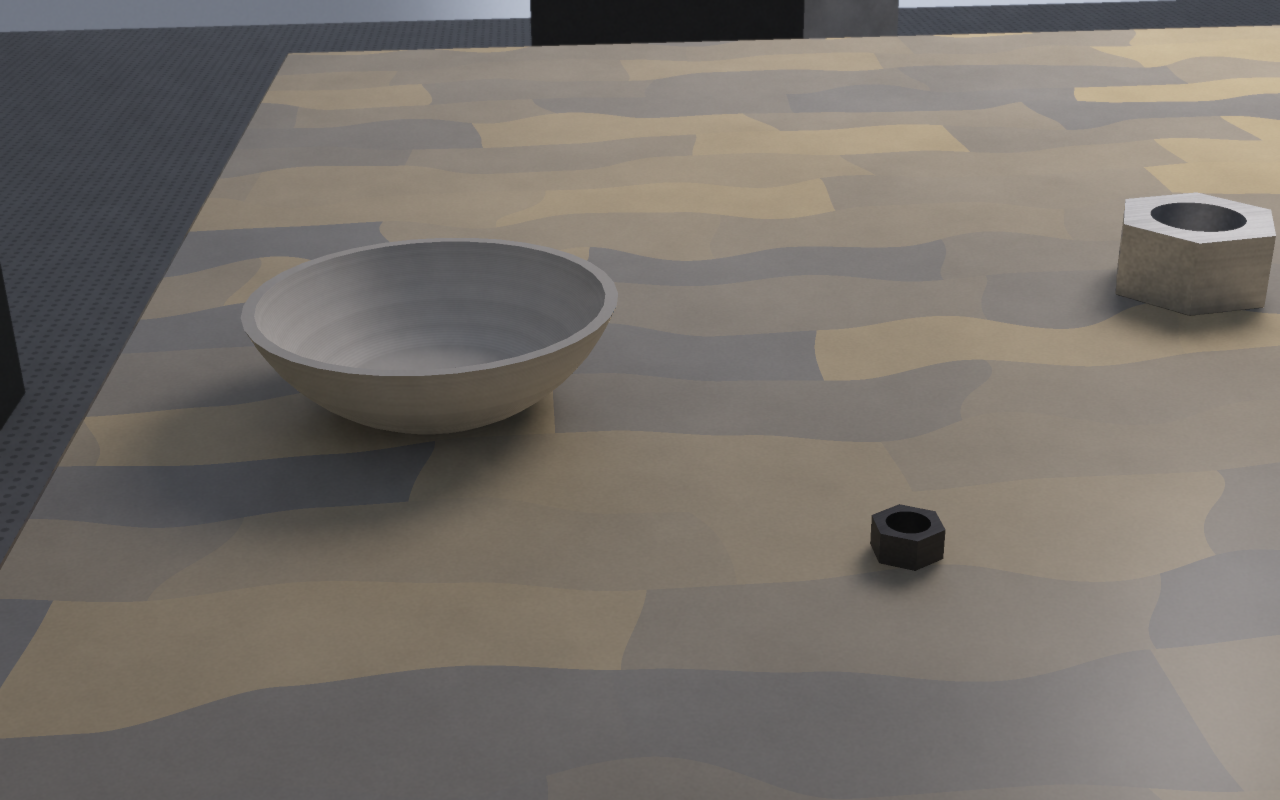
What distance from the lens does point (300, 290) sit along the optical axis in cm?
39.1

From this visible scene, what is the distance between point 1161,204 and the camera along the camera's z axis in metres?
0.45

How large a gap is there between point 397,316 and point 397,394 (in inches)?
2.76

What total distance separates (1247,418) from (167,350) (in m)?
0.27

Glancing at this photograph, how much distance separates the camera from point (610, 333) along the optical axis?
0.42 metres

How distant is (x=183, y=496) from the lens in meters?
0.34

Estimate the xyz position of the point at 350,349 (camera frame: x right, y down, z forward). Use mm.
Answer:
(-71, -12, 395)

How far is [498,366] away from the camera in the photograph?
0.34 meters

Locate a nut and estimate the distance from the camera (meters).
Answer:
(1195, 257), 0.418 meters

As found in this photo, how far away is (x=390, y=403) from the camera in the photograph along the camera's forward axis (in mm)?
342

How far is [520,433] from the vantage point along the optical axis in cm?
36.6

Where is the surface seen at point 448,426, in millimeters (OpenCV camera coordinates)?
(-42, 6, 354)

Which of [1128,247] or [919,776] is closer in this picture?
[919,776]

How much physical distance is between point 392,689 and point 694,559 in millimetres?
68

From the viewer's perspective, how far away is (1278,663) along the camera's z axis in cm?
28.0

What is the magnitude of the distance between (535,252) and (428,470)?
0.08 m

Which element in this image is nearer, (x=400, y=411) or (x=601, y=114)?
(x=400, y=411)

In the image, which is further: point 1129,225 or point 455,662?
point 1129,225
